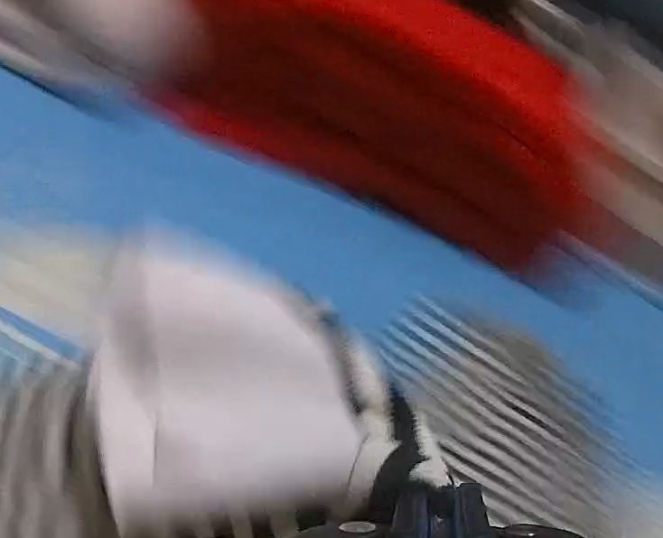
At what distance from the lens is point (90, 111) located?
707 mm

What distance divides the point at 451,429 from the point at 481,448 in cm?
2.8

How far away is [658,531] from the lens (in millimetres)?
505

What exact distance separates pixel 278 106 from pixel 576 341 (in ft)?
1.458

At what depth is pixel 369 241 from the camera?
28.55 inches

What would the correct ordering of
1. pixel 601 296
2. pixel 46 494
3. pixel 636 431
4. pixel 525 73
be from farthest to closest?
pixel 601 296 > pixel 525 73 > pixel 636 431 > pixel 46 494

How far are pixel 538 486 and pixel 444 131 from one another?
0.424m

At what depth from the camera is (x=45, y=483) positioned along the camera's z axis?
33.7cm

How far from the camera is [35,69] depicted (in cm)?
72.2

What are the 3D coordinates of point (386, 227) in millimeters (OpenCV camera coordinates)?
(62, -47, 764)

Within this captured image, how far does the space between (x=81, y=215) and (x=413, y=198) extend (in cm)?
40.5

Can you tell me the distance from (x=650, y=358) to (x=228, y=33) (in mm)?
655

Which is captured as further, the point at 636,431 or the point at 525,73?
the point at 525,73

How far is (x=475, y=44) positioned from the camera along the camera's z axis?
70.4 cm

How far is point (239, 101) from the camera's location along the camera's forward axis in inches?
30.85

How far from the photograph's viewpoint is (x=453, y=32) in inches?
27.63

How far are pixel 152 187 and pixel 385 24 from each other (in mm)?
293

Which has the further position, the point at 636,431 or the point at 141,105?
the point at 141,105

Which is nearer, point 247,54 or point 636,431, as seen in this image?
point 636,431

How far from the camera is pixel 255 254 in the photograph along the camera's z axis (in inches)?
24.15

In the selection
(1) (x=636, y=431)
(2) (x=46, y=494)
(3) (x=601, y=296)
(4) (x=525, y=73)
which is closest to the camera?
(2) (x=46, y=494)

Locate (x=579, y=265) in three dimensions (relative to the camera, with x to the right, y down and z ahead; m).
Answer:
(0.359, -0.008, 0.932)

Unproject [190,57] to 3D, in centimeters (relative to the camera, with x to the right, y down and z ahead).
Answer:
(-17.6, -25.6, 77.4)
